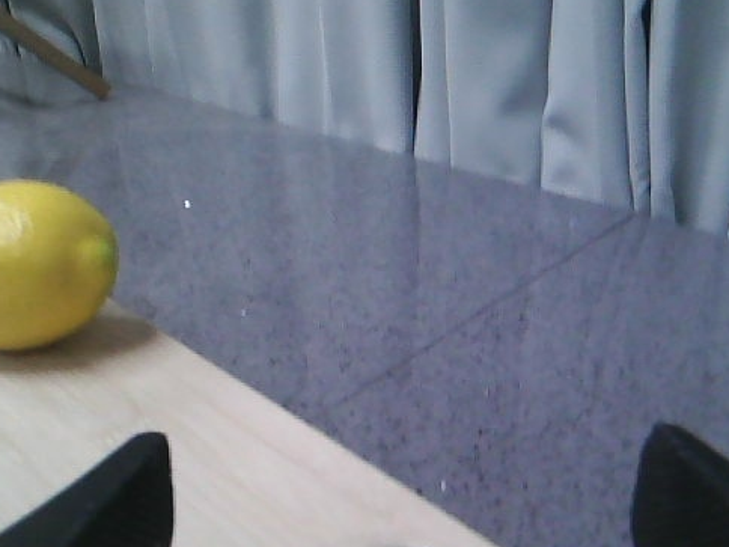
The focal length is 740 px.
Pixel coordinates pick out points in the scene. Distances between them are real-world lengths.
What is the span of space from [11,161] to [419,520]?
533 millimetres

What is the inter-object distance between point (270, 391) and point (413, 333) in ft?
0.259

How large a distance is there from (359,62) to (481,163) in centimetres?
14.6

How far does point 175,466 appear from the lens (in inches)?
4.01

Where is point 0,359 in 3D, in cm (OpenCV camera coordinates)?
(-14.5, 3.4, 30.9)

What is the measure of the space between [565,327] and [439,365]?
74 millimetres

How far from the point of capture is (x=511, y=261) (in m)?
0.434

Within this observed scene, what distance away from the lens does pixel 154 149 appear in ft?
2.141

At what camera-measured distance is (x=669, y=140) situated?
1.526 ft

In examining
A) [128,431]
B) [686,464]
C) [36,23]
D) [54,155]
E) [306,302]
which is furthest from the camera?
[36,23]

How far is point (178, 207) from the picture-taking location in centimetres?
52.5

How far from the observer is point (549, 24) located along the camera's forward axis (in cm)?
52.8

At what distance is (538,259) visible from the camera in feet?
1.429

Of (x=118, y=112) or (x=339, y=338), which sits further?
(x=118, y=112)

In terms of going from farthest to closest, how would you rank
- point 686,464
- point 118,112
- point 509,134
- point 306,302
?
point 118,112 > point 509,134 > point 306,302 > point 686,464

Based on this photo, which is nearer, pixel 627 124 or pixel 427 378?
pixel 427 378

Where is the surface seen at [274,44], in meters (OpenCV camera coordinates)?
(-0.086, -0.223, 0.730)

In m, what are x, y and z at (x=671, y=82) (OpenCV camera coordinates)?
(0.190, -0.119, 0.449)

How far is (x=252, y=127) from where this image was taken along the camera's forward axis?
0.718 m

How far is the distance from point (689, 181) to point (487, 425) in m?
0.278

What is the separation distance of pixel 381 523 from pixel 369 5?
0.485 metres

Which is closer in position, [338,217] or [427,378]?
[427,378]

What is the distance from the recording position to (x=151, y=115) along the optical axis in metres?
0.761
